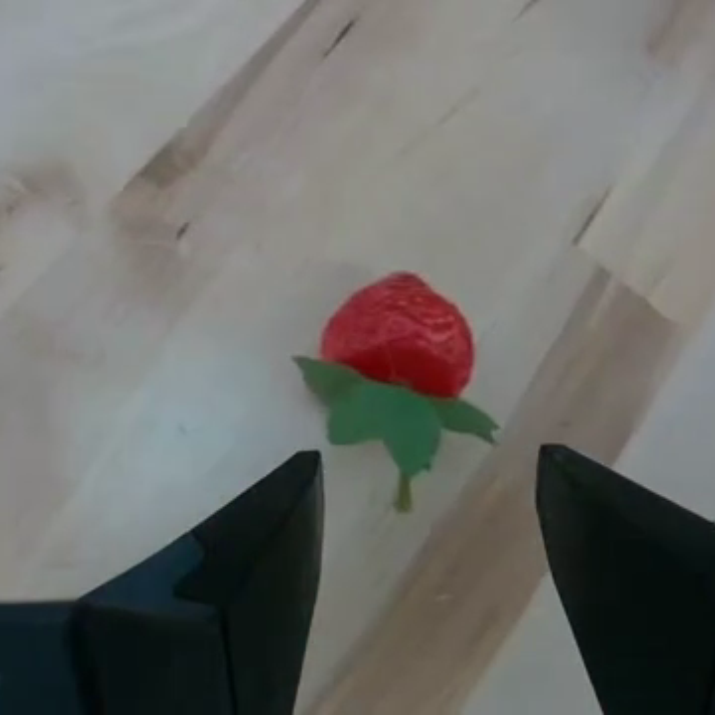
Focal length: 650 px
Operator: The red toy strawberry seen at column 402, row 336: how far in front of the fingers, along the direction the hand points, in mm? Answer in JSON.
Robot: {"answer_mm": 24}
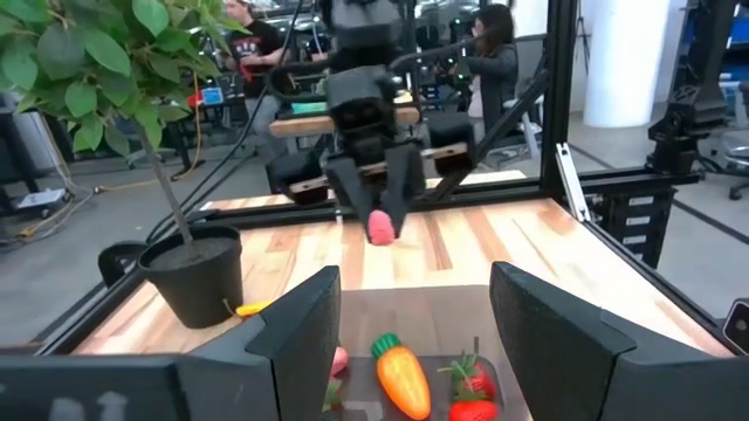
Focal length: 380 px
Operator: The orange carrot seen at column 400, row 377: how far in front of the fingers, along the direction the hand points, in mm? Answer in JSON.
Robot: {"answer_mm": 174}
